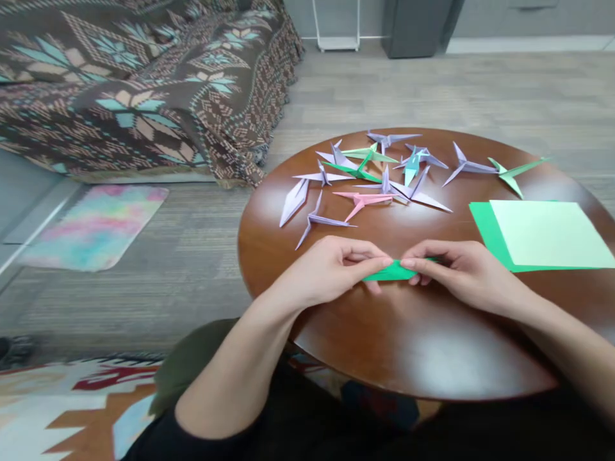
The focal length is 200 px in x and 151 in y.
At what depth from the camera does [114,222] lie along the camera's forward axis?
1.339 meters

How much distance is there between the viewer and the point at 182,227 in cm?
121.0

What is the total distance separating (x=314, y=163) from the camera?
43.6 centimetres

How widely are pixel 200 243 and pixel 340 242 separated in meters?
1.072

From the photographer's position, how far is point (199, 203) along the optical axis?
1.319 m

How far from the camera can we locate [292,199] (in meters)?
0.354

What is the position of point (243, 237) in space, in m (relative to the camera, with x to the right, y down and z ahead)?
(-0.094, 0.015, 0.343)

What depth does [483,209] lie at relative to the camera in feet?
0.901

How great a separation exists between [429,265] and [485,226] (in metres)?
0.178

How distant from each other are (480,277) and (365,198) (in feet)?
0.688

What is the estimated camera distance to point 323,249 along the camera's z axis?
195mm

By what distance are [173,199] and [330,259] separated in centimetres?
148.2

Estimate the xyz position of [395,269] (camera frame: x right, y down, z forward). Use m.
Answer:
(0.092, 0.056, 0.199)

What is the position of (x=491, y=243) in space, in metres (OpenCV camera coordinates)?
(0.268, 0.025, 0.246)

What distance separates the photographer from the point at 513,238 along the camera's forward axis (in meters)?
0.238

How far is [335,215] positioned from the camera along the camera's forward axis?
1.204ft
